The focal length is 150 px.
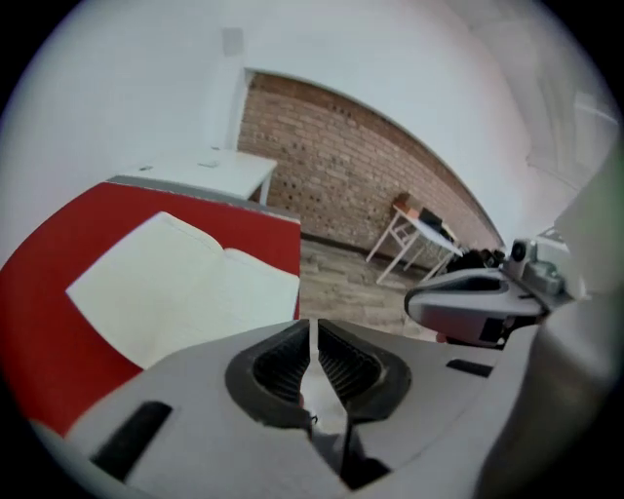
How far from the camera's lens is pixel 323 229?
5.670 feet

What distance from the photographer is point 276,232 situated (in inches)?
14.00

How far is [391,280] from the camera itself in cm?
173.6

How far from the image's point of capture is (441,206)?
5.184ft

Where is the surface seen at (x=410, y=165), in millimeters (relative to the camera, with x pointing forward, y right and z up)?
(1277, 1064, 901)

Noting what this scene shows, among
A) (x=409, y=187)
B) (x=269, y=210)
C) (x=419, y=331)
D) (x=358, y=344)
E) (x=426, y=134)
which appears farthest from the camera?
(x=409, y=187)

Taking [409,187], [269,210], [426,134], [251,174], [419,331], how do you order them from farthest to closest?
[409,187] > [419,331] > [426,134] > [251,174] > [269,210]

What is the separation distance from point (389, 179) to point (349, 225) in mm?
682

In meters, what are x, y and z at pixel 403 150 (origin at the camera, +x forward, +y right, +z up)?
(1.185, 0.926, 0.999)

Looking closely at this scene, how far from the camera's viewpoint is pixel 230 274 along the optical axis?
8.28 inches

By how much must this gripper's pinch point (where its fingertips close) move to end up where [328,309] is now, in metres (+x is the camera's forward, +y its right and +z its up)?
(1.045, 0.128, -0.444)

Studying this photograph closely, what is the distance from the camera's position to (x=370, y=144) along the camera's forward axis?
1.166 meters

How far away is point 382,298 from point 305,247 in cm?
103.0

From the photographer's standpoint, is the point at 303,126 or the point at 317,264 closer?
the point at 303,126

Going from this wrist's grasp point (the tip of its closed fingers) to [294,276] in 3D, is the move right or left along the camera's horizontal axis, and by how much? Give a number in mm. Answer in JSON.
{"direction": "left", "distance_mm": 38}

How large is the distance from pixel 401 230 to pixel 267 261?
1.736 metres

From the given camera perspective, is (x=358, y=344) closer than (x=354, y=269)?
Yes

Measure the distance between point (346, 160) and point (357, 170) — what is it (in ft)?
0.482

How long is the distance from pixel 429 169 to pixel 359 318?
1.780 m

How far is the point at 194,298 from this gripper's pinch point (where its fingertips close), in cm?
17.0

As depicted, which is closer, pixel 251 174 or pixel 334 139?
pixel 251 174

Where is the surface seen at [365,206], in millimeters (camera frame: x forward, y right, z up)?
(1564, 600, 483)

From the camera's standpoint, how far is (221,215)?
328mm

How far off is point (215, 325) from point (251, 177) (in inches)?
24.14

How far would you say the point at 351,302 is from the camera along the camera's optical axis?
1284mm

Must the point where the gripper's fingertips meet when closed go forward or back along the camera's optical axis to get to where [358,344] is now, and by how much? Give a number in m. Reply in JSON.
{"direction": "back", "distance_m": 0.046}

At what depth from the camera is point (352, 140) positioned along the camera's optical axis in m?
1.145
